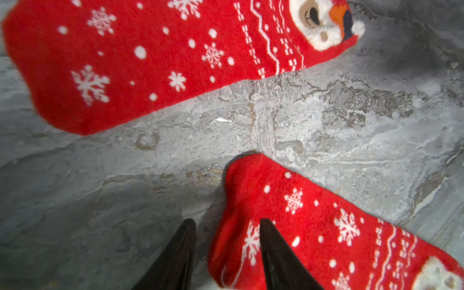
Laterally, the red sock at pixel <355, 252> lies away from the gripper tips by 98 mm right.
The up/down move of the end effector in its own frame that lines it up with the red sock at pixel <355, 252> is 42 mm down.
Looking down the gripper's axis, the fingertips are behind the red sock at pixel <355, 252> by 12 mm.
